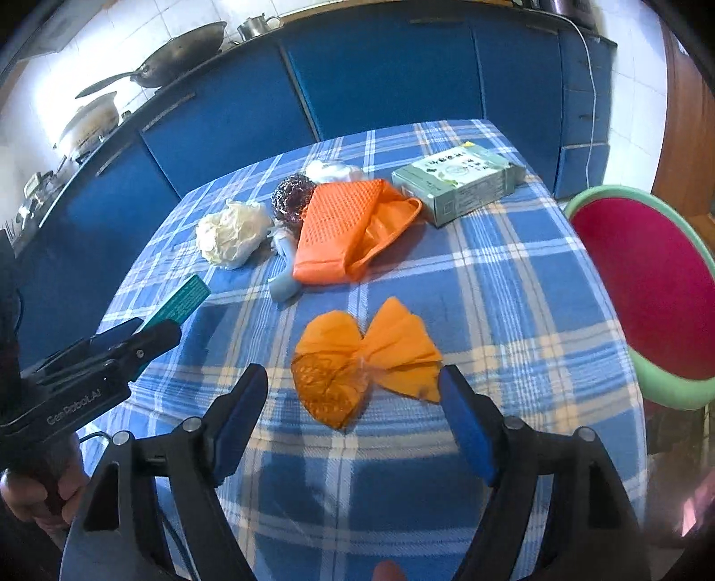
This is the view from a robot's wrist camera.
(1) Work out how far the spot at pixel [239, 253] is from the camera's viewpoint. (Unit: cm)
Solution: approx. 20.3 cm
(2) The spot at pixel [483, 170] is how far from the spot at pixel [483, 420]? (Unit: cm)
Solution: approx. 17.4 cm
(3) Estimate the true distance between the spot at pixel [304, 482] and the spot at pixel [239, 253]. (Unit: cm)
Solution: approx. 16.9 cm
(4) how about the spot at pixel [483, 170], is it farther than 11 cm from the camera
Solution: yes
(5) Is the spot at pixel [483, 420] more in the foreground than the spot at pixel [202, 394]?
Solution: yes
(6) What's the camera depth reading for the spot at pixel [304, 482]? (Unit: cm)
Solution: approx. 10.5 cm
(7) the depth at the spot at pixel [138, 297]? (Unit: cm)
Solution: approx. 26.8 cm
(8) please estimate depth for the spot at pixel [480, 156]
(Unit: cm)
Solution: approx. 18.5 cm
